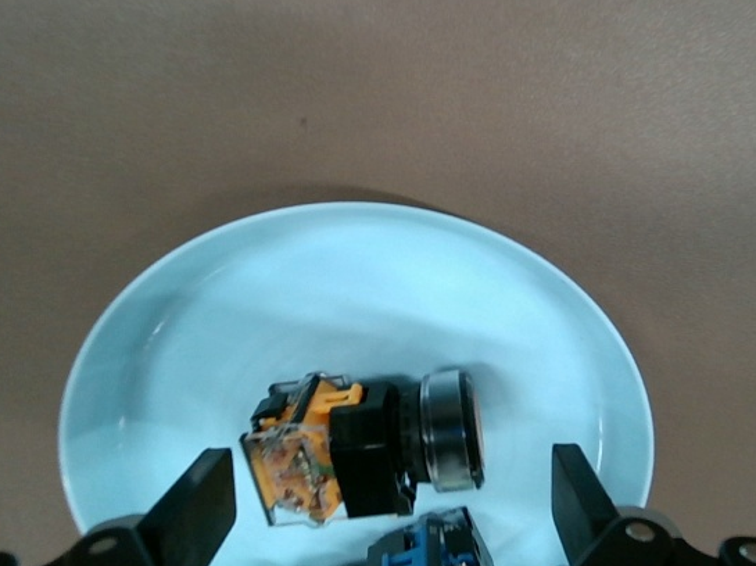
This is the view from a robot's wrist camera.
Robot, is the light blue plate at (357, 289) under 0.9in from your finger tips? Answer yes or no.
No.

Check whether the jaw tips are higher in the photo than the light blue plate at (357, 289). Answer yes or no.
No.

